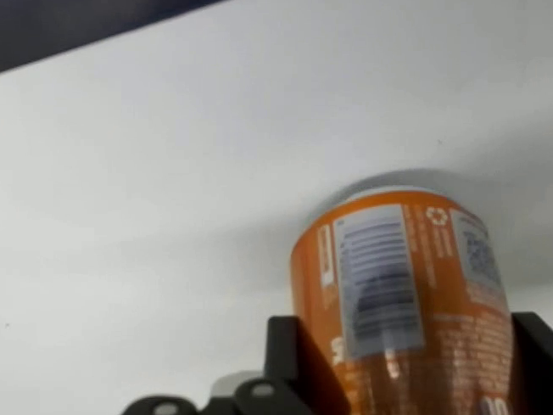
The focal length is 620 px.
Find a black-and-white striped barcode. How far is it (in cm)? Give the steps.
Location: (380, 308)
Edges: (340, 286), (413, 274)
Size in the image = √((413 - 340)² + (286 - 274)²) = 74 px
Real size ≈ 1.7 cm
Distance from the camera = focal length × real size / size in the image = 620 × 1.7 / 74 = 14.2 cm
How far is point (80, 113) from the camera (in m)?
0.135
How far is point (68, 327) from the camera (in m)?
0.201
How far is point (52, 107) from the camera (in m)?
0.133
